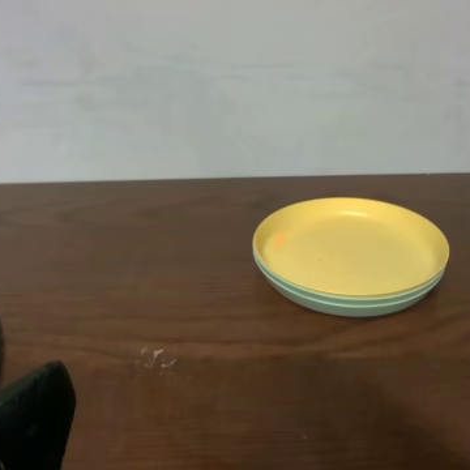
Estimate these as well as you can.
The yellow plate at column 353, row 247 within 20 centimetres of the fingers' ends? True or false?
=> False.
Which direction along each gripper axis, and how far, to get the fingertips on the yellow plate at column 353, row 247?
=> 8.6 centimetres to the right / 12.7 centimetres down / 32.7 centimetres forward.
